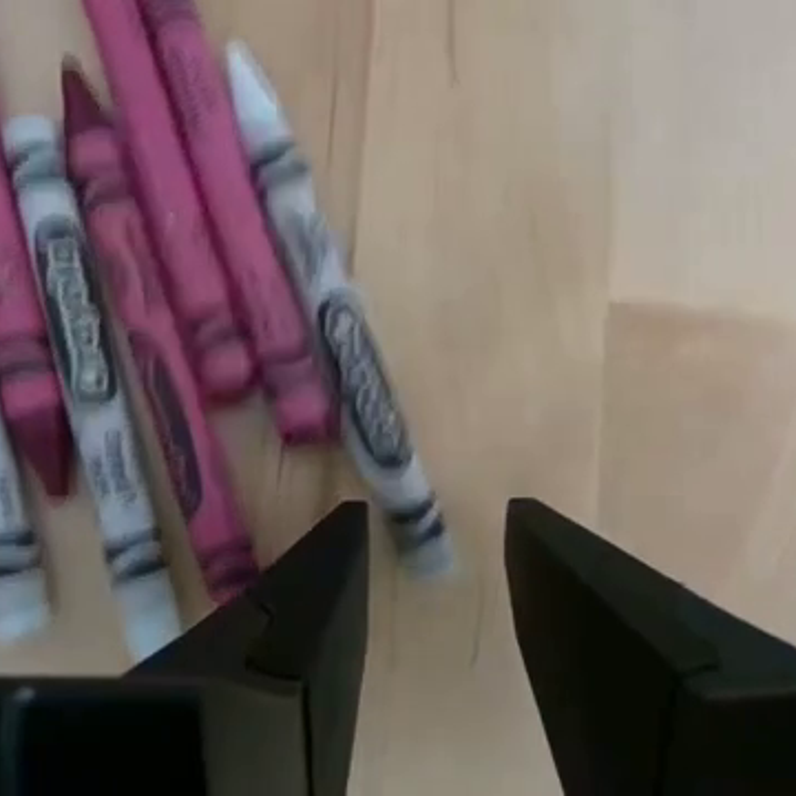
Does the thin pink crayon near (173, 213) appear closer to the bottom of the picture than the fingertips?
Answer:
No.
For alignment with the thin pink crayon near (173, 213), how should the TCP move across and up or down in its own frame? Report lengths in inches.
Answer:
Left: 1.7 in, up: 1.7 in.
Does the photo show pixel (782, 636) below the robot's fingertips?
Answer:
Yes.
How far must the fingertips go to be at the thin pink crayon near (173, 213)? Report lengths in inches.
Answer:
~2.5 in.
